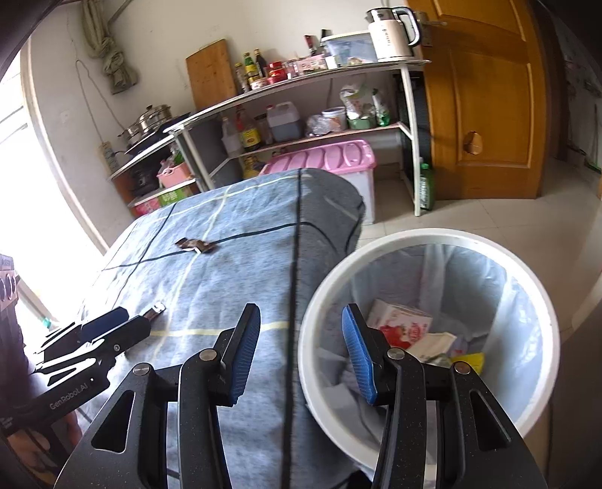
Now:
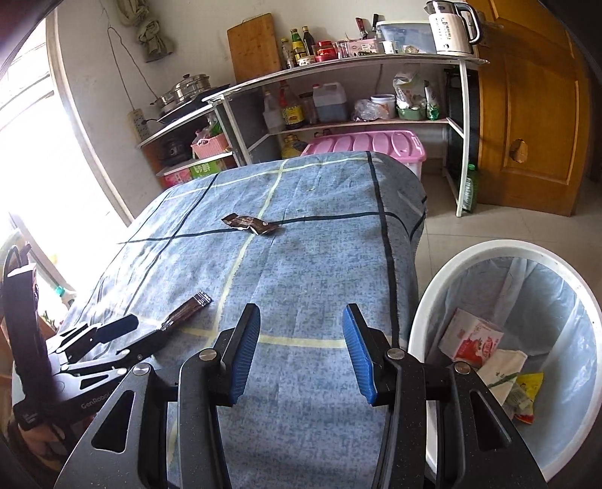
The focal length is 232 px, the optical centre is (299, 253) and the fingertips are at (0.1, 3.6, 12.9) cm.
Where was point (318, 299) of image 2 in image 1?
[236, 298]
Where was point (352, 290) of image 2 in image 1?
[261, 288]
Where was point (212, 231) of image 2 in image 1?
[169, 254]
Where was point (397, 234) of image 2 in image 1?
[308, 240]
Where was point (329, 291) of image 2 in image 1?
[244, 291]
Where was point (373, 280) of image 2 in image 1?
[278, 279]
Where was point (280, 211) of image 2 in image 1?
[219, 232]
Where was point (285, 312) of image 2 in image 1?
[213, 310]
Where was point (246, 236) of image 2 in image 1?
[192, 255]
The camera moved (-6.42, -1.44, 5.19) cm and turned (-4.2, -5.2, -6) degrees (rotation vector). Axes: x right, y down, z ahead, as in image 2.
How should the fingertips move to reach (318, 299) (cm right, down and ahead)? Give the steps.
Same point in image 1: (236, 298)
Lens distortion: small
Without the rotation = (236, 298) rotated by (4.2, 5.2, 6) degrees = (255, 274)
Parallax in x = 255 - 318 = -63 px
Pixels from centre = 255 - 299 = -44 px
Depth = (focal length * move right - pixels from centre * move ahead) / parallax = (232 * (-6.42) - (-44) * 5.19) / (-63) = (-1489.44 - (-228.36)) / (-63) = -1261.08 / (-63) = 20.0 cm
Right of the camera = (x - centre x) * depth / focal length = (318 - 299) * 20.0 / 232 = 1.6 cm
Down from the camera = (y - centre y) * depth / focal length = (299 - 253) * 20.0 / 232 = 4.0 cm
From the fingertips = (right, down, depth) - fingertips = (1.6, 4.0, 20.0) - (0.1, 3.6, 12.9) = (1.5, 0.4, 7.1) cm
Between the fingers? no
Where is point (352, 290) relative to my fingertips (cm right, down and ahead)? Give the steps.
Same point in image 1: (261, 288)
Lens distortion: small
Without the rotation = (261, 288) rotated by (4.2, 5.2, 6) degrees = (280, 268)
Parallax in x = 280 - 352 = -72 px
Pixels from centre = 280 - 299 = -19 px
Depth = (focal length * move right - pixels from centre * move ahead) / parallax = (232 * (-6.42) - (-19) * 5.19) / (-72) = (-1489.44 - (-98.61)) / (-72) = -1390.83 / (-72) = 19.3 cm
Right of the camera ~ 4.5 cm
Down from the camera ~ 3.2 cm
From the fingertips = (right, down, depth) - fingertips = (4.5, 3.2, 19.3) - (0.1, 3.6, 12.9) = (4.4, -0.4, 6.4) cm
Between the fingers? no
